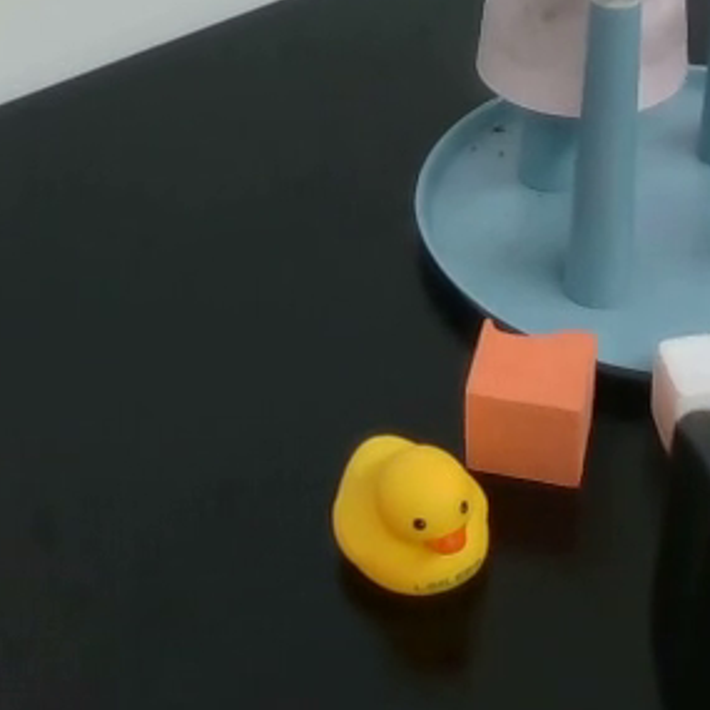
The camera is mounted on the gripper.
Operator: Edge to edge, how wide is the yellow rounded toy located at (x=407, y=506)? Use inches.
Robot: Around 1.7 inches, I'd say.
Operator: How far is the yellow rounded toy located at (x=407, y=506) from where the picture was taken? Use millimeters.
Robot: About 424 millimeters.
